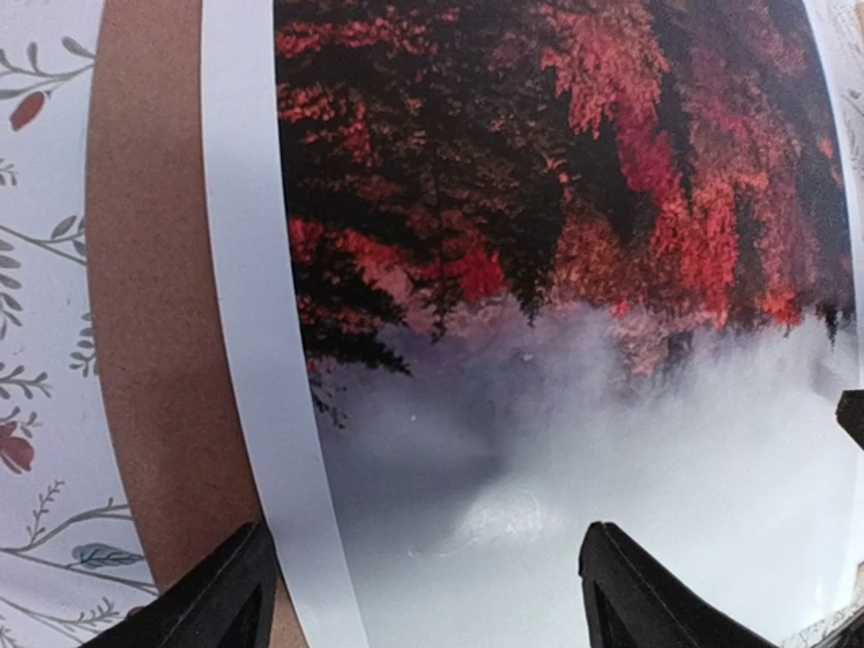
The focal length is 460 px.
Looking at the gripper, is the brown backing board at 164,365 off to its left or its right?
Left.
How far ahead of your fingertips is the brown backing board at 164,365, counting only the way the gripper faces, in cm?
1 centimeter.
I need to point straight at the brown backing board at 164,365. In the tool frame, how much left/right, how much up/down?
Move the gripper 5.6 cm to the left and 4.1 cm up.
